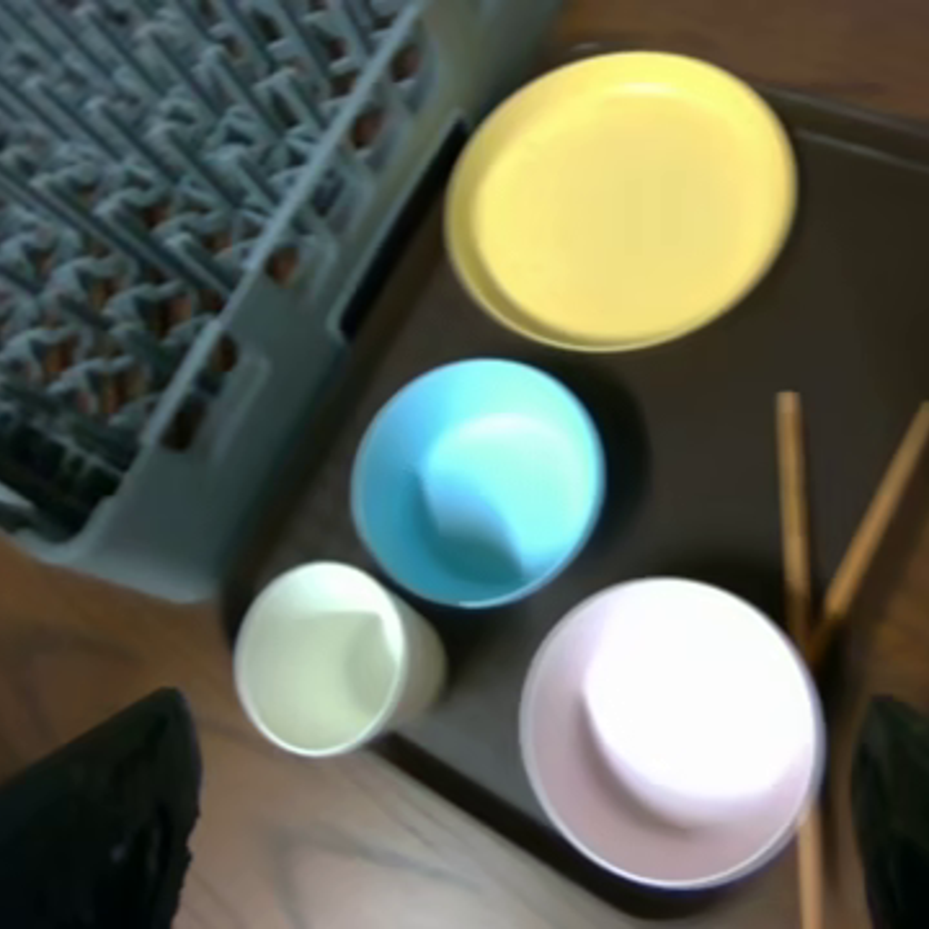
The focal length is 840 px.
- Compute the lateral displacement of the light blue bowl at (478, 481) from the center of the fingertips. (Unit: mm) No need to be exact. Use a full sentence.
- The TCP must translate sideways to align with the light blue bowl, by 20 millimetres left.
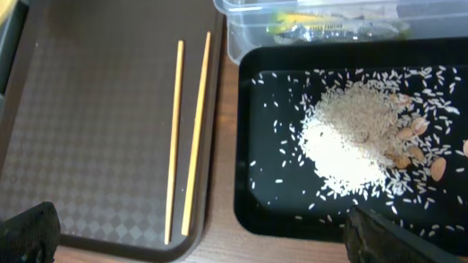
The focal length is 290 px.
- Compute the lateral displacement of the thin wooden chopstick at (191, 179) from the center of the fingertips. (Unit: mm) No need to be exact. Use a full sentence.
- The TCP must translate sideways to align with the thin wooden chopstick at (191, 179), by 8 millimetres left.
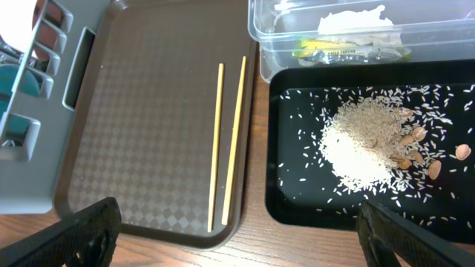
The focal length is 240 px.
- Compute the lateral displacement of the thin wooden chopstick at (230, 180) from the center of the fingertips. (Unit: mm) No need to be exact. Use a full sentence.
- The TCP must translate sideways to align with the thin wooden chopstick at (230, 180), by 8 millimetres left.
